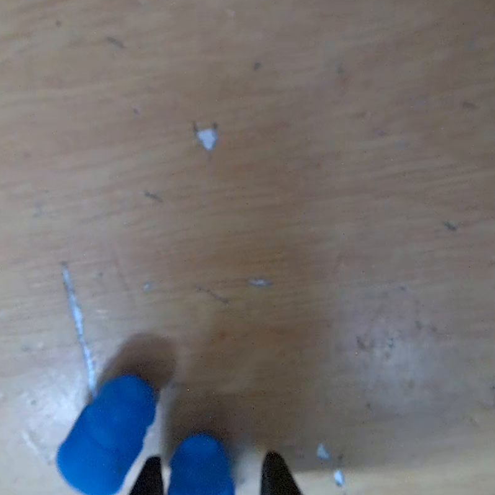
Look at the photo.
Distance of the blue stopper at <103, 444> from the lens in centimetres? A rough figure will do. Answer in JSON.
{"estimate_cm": 8}
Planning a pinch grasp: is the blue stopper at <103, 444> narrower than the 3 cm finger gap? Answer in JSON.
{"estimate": true}
